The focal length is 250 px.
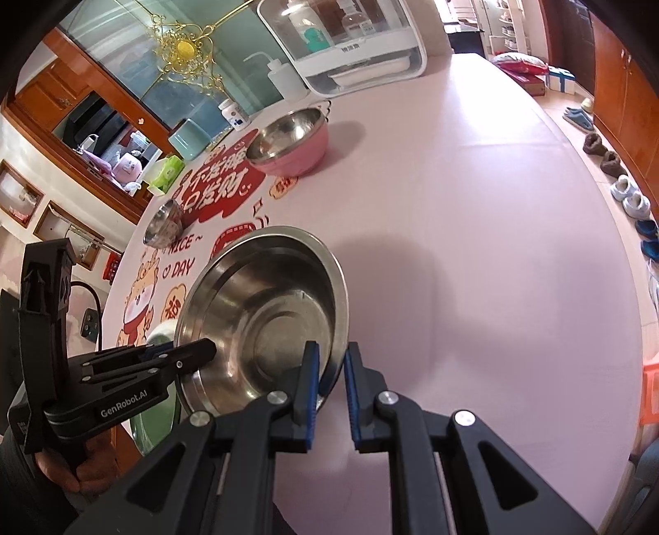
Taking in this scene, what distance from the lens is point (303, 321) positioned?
183mm

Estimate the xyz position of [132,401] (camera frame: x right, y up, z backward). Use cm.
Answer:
(-10.3, -6.1, -8.9)

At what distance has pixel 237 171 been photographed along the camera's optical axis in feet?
1.465

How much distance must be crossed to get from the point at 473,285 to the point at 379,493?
18.1cm

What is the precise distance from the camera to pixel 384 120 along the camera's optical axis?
0.316 meters

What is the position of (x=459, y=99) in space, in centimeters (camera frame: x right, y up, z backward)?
(19.9, 28.5, -27.3)

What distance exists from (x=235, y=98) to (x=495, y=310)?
84.1 cm

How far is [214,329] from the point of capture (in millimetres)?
190

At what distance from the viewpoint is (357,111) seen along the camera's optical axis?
0.359 metres

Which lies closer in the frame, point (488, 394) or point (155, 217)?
point (488, 394)

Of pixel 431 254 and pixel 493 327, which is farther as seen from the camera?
pixel 431 254

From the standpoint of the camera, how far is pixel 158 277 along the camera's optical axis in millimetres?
426

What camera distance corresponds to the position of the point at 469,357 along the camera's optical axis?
0.522ft

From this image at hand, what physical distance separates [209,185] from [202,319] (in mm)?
426

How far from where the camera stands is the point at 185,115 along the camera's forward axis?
0.627 meters

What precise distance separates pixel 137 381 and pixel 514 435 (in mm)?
242

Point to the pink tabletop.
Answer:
(474, 229)

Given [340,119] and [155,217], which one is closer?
[340,119]
